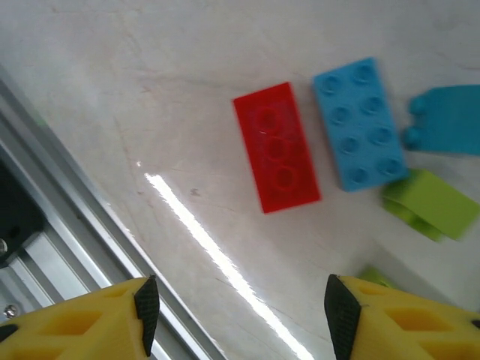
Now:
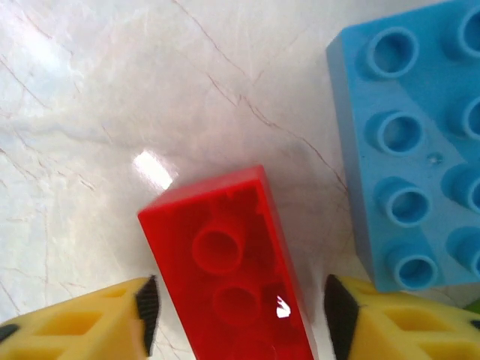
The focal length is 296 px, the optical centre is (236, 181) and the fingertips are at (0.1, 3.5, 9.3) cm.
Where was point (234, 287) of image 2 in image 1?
[274, 138]
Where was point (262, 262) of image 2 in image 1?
[288, 125]
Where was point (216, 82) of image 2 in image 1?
[265, 52]
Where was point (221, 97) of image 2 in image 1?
[268, 60]
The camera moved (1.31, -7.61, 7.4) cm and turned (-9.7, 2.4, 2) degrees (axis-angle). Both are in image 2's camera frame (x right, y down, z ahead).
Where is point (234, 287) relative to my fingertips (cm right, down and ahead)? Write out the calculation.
In image 1: (274, 138)
Lens distortion: small
Without the rotation = (274, 138) rotated by (9.7, -2.4, -2) degrees = (260, 84)
Shift in y = 84 - 287 = -203 px
Pixels from centre = 84 - 181 = -97 px
Depth = (focal length · move down - pixels from centre · move ahead) / shift = (296 · (-7.61) - (-97) · 7.4) / (-203) = (-2252.56 - (-717.8)) / (-203) = -1534.76 / (-203) = 7.6 cm
Right of the camera = (x - centre x) · depth / focal length = (234 - 236) · 7.6 / 296 = -0.1 cm
Down from the camera = (y - centre y) · depth / focal length = (287 - 181) · 7.6 / 296 = 2.7 cm
From the fingertips = (right, down, depth) - fingertips = (-0.1, 2.7, 7.6) - (0.1, 3.5, 9.3) = (-0.2, -0.8, -1.7) cm
Is that point where the fingertips would close? maybe
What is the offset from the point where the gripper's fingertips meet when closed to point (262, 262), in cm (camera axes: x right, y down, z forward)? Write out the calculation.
In image 1: (288, 125)
Lens distortion: small
Without the rotation = (288, 125) rotated by (9.7, -2.4, -2) degrees = (275, 70)
Shift in y = 70 - 262 = -192 px
Pixels from centre = 70 - 181 = -111 px
Depth = (focal length · move down - pixels from centre · move ahead) / shift = (296 · (-7.61) - (-111) · 7.4) / (-192) = (-2252.56 - (-821.4)) / (-192) = -1431.16 / (-192) = 7.5 cm
Right of the camera = (x - centre x) · depth / focal length = (262 - 236) · 7.5 / 296 = 0.7 cm
Down from the camera = (y - centre y) · depth / focal length = (262 - 181) · 7.5 / 296 = 2.1 cm
From the fingertips = (right, down, depth) - fingertips = (0.7, 2.1, 7.5) - (0.1, 3.5, 9.3) = (0.6, -1.4, -1.8) cm
Is that point where the fingertips would close? no
